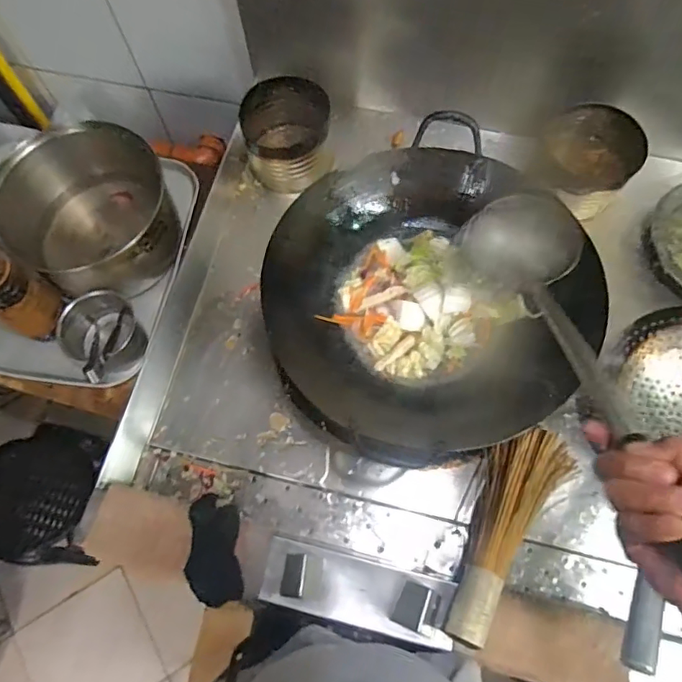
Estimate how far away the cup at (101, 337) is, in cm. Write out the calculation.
Opposite edges: (80, 296), (121, 371)
Physical span ≈ 13.9 cm
Span in pixels = sqrt((121 - 80)^2 + (371 - 296)^2) = 85 px
Focal length ≈ 520 px
Depth = focal length * physical span / span in pixels = 520 * 13.9 / 85 = 85.0 cm
